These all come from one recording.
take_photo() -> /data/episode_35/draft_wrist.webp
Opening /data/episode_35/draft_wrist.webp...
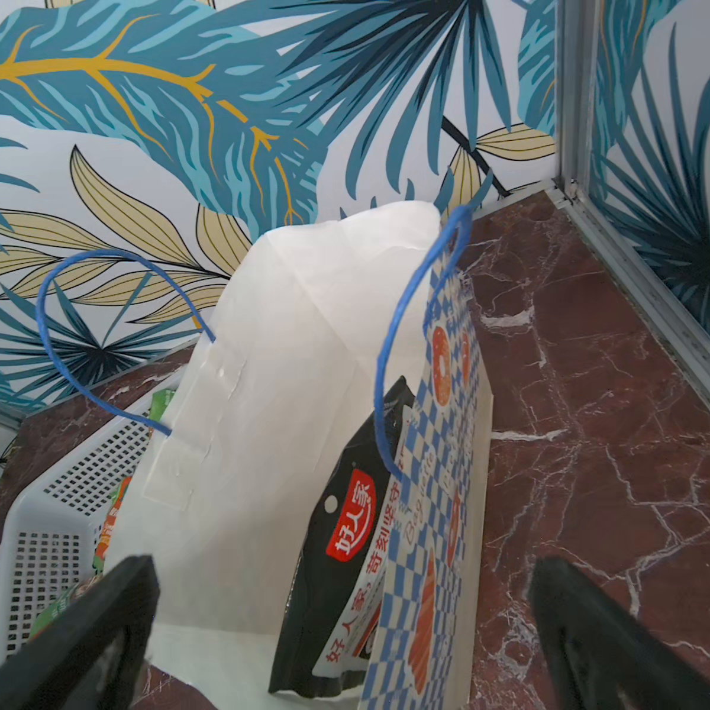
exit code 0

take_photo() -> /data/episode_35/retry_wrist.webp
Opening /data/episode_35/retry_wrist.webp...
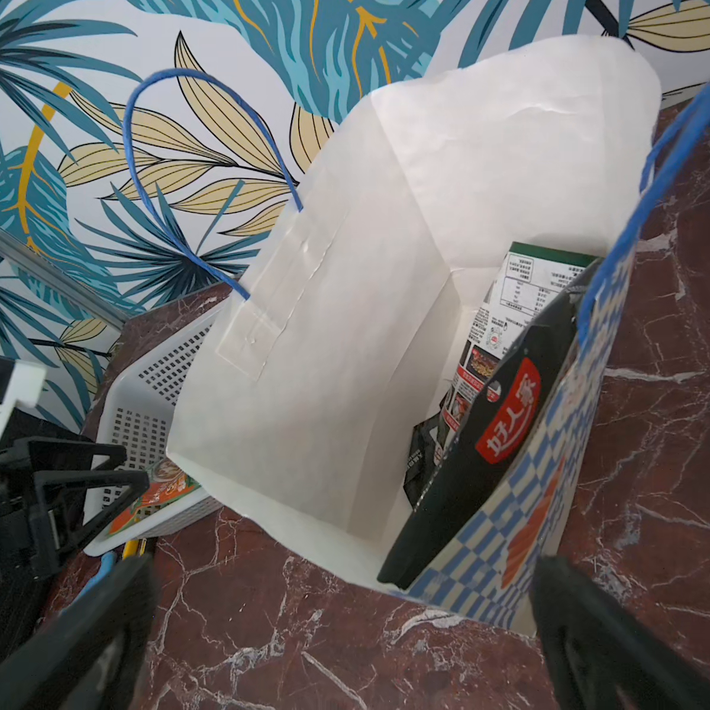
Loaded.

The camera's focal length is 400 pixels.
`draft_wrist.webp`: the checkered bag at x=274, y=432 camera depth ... 38.5 centimeters
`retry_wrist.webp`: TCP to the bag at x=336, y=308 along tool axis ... 25.9 centimeters
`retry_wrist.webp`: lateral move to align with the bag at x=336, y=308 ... left: 0.7 centimeters
